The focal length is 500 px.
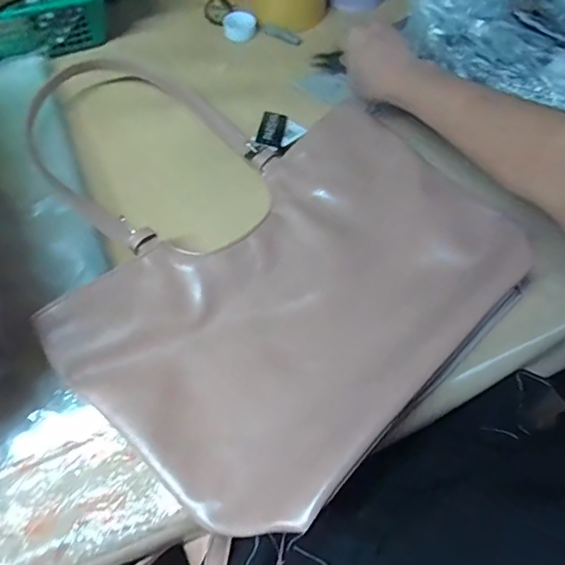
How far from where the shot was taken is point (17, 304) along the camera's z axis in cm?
45.6

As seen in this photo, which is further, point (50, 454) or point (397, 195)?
point (397, 195)

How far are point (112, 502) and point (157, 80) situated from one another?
0.452 m

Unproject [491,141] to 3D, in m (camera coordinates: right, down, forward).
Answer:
(0.176, -0.118, 0.424)

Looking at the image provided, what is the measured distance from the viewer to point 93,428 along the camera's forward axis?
0.405 meters

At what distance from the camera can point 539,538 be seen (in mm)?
233

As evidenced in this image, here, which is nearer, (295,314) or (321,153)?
(295,314)

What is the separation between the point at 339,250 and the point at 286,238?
5.4 centimetres

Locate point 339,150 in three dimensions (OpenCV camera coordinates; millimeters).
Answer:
(60, -137, 526)

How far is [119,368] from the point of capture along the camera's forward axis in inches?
15.93

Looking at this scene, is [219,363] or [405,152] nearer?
[219,363]

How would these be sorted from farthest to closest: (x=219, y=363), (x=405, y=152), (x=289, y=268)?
(x=405, y=152), (x=289, y=268), (x=219, y=363)

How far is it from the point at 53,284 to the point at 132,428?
0.560 feet

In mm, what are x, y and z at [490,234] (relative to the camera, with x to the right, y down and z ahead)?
(197, -46, 476)

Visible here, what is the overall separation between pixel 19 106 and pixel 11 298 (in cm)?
25.2

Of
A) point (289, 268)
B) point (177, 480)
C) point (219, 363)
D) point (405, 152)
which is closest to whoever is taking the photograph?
point (177, 480)

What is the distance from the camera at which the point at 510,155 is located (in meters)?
0.409

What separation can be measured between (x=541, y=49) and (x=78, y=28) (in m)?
0.544

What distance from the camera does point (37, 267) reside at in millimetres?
481

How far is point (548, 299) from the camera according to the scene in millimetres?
474

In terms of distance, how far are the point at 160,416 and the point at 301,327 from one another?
0.465 ft

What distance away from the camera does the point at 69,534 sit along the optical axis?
36.1 cm

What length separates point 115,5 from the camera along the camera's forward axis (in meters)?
0.673
